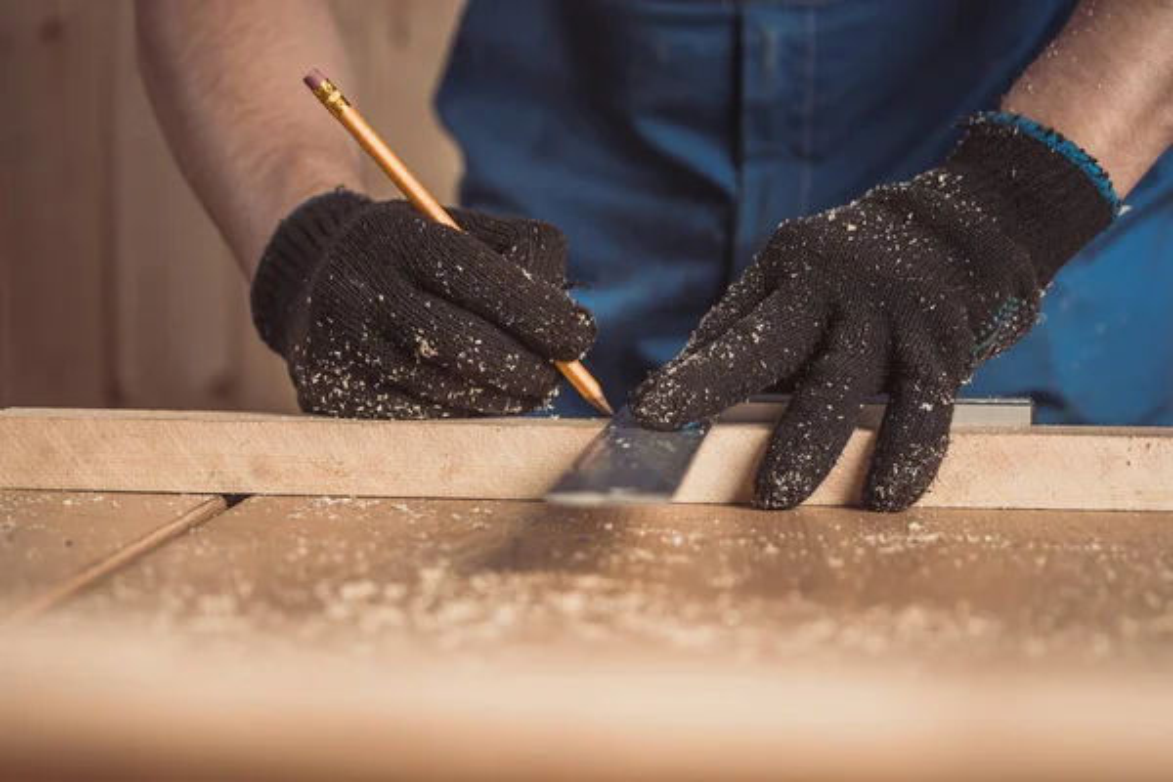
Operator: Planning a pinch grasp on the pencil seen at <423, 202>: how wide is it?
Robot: 0.8 cm, roughly.
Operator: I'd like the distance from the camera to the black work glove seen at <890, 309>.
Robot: About 67.1 cm.
